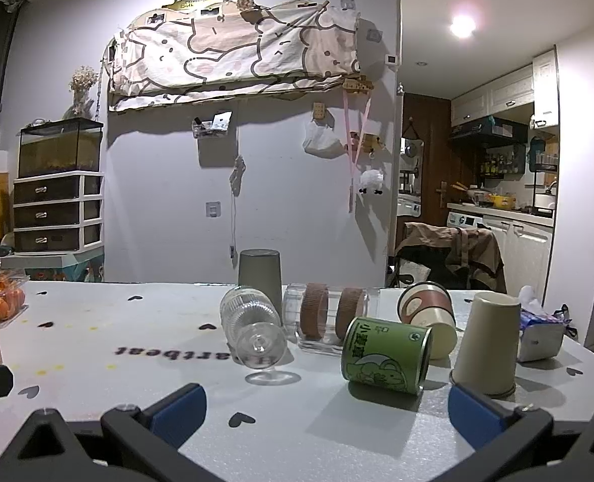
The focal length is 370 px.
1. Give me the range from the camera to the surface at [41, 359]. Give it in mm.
395mm
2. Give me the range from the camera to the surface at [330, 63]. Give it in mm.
1240mm
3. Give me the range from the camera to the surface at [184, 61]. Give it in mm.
1249mm
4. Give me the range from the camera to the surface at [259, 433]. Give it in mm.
294mm
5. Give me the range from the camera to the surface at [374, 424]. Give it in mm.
307mm
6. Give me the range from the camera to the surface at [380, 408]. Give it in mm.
333mm
